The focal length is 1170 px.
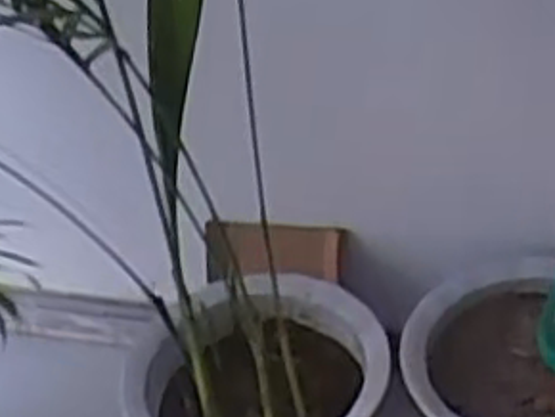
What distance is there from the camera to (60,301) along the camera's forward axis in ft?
6.332

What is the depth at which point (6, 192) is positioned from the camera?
143.0cm

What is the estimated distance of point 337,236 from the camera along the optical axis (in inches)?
70.72

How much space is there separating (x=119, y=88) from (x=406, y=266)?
0.935 m

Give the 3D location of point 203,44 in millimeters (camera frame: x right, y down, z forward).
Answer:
(-89, -197, 1416)

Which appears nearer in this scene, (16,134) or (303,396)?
(16,134)

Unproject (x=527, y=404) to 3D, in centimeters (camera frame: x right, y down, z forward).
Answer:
(31.1, 24.4, 144.8)

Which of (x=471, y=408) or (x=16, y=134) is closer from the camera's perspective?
(x=16, y=134)

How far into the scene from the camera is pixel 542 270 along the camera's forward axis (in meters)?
1.583

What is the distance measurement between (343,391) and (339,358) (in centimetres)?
6.3

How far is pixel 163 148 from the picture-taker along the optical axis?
1.128m

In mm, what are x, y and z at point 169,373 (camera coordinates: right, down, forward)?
(-146, 224, 1584)

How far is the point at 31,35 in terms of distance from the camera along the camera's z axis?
974 millimetres

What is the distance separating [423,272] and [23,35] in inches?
42.26

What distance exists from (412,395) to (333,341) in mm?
143

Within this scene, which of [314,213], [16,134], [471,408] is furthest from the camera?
[314,213]

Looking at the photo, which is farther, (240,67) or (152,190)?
(240,67)

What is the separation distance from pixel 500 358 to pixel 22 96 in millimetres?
740

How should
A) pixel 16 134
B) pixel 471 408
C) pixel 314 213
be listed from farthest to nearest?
pixel 314 213 → pixel 471 408 → pixel 16 134

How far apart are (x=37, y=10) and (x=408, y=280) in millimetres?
1099

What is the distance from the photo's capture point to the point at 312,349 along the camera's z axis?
1556 mm

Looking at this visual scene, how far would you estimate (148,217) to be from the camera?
128.8cm

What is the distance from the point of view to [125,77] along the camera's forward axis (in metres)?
1.035
